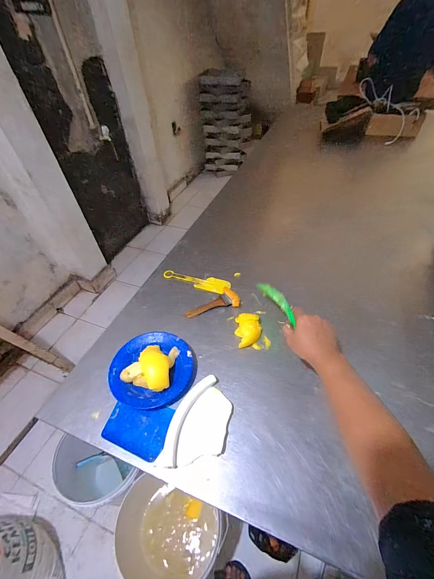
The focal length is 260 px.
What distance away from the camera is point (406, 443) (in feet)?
0.915

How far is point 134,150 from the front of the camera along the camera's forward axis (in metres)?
2.117

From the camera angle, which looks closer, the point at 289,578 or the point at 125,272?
the point at 289,578

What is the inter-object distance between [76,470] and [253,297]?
3.413 ft

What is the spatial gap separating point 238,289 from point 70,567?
51.00 inches

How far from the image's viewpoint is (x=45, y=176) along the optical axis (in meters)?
1.477

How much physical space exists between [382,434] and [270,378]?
0.226 meters

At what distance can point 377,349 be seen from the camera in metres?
0.547

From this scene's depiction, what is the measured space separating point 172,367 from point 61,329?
168.3cm

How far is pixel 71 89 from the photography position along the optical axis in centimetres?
160.6

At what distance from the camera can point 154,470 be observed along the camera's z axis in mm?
406

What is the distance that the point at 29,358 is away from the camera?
1.583m

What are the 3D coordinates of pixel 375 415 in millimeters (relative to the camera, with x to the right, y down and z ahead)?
(202, 161, 317)

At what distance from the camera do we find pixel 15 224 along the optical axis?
1450 millimetres

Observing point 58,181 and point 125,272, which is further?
point 125,272

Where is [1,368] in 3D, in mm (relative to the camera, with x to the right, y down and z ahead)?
(-1289, 479, 1528)

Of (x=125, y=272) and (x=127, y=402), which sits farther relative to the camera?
(x=125, y=272)

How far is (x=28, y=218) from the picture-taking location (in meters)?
1.487

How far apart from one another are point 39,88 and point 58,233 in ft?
2.467

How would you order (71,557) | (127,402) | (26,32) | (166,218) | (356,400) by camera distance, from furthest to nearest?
(166,218)
(26,32)
(71,557)
(127,402)
(356,400)

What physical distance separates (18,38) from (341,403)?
202.5cm

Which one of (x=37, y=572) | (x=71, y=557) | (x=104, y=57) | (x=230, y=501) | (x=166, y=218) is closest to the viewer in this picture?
(x=230, y=501)

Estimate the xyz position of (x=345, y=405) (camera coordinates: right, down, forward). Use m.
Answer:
(0.177, 0.160, 0.342)
